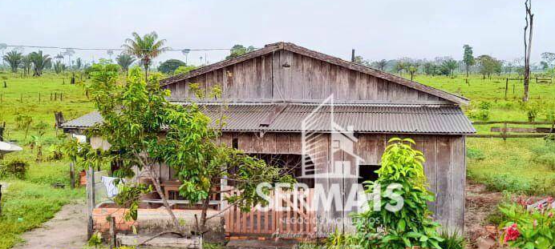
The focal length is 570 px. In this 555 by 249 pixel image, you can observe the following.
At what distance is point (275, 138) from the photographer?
1376 centimetres

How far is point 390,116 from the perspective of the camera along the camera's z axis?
46.4 feet

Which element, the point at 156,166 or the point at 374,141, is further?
the point at 156,166

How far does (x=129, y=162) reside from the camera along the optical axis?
9.27 meters

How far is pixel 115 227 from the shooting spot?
345 inches

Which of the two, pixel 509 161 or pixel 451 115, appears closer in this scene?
pixel 451 115

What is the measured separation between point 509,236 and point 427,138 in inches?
134

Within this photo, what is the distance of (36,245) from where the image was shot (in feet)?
42.9

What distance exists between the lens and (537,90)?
55617mm

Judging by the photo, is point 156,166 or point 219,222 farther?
point 156,166

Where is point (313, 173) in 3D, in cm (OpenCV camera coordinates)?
(90, 123, 1426)

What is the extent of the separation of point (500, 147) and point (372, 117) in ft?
51.4

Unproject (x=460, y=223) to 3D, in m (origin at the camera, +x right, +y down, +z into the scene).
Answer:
(4.25, 2.31, 12.99)

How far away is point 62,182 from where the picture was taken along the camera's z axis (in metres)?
20.1

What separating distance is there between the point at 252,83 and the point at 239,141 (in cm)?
235

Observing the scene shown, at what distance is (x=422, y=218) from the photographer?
737 cm

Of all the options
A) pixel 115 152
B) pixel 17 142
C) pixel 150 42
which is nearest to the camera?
pixel 115 152

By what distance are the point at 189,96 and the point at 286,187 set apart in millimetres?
5557

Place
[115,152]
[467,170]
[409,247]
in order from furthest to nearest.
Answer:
[467,170] > [115,152] > [409,247]

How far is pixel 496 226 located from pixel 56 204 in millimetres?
12203

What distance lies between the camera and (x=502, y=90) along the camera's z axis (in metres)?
57.8

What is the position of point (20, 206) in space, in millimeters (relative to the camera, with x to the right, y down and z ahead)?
(-7195, 2327, 16246)

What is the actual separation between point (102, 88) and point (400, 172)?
4.85 metres
